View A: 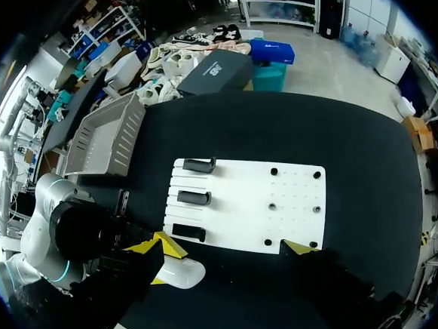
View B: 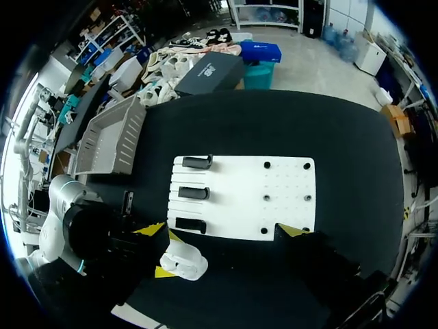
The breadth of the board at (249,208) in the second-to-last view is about 16.1 cm.
